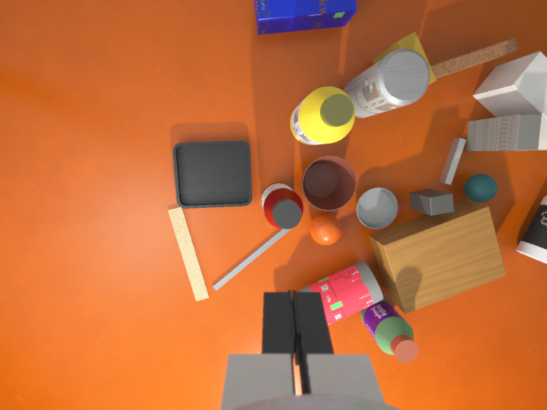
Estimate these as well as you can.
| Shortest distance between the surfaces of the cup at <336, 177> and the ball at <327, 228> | 1.3 cm |
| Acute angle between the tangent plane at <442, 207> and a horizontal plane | 0° |
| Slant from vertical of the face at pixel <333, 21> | 0° |
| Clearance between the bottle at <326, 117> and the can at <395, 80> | 1.8 cm |
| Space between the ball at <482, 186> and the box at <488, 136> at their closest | 3.1 cm |
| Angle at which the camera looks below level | 80° |
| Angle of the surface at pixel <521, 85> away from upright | 90° |
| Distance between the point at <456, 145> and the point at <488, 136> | 4.0 cm |
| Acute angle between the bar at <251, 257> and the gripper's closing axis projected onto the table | 40° |
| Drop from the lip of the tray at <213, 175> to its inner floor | 0.9 cm |
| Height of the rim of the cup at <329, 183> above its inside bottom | 4.9 cm |
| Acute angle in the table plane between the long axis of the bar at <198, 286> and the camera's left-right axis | 76° |
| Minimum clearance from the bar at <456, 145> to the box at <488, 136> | 1.0 cm |
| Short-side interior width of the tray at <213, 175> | 7.9 cm |
